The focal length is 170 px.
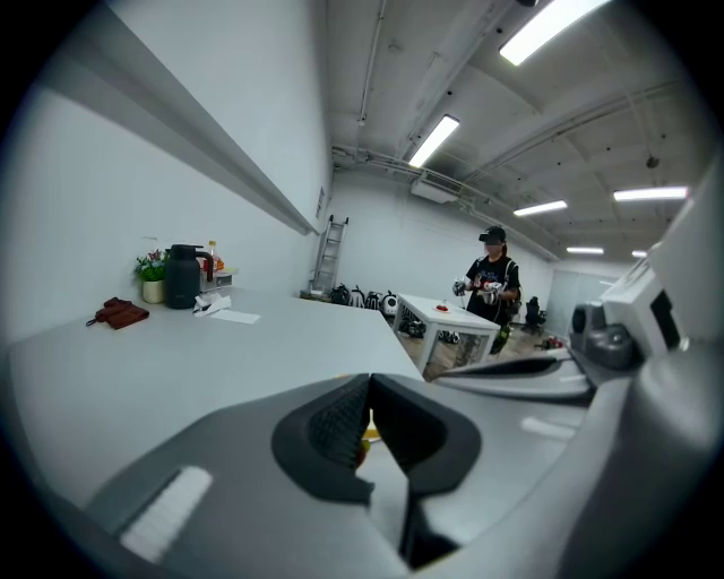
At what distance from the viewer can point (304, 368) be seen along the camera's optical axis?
0.337 meters

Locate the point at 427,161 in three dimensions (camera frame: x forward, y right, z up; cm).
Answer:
(271.0, 120.0, 247.6)

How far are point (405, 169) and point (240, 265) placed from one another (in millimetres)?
3210

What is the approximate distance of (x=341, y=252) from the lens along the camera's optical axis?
335.5 centimetres

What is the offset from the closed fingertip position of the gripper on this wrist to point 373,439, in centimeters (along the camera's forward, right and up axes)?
(8.9, 0.6, -16.1)

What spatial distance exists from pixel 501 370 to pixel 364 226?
3535mm

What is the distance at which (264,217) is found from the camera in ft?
4.086

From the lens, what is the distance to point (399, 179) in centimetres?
329.0

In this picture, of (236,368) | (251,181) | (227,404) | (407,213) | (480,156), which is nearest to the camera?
(227,404)

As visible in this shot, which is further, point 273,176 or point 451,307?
point 451,307

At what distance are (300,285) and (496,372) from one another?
2839 millimetres

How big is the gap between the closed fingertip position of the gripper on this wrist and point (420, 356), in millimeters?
998

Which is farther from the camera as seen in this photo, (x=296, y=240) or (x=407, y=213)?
(x=407, y=213)

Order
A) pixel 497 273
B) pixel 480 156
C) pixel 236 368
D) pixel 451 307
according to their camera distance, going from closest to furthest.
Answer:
1. pixel 236 368
2. pixel 497 273
3. pixel 451 307
4. pixel 480 156

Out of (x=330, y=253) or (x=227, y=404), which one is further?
(x=330, y=253)

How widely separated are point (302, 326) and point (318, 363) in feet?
0.681

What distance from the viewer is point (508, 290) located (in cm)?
107.4

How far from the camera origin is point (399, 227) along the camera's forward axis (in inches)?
136.54

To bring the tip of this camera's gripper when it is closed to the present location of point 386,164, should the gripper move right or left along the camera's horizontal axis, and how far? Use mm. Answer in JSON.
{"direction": "right", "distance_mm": 399}

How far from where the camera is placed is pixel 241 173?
794 mm

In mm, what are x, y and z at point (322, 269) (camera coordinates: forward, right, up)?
(3329, -824, 404)

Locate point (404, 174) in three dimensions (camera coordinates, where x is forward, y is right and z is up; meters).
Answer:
(3.172, 0.849, 2.450)

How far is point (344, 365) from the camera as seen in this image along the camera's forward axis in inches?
14.82

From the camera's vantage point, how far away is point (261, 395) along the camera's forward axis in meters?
0.235

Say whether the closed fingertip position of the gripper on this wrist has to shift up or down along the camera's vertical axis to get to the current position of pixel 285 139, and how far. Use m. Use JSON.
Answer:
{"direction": "up", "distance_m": 1.167}

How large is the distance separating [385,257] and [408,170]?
1796mm

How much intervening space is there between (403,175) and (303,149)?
8.429 feet
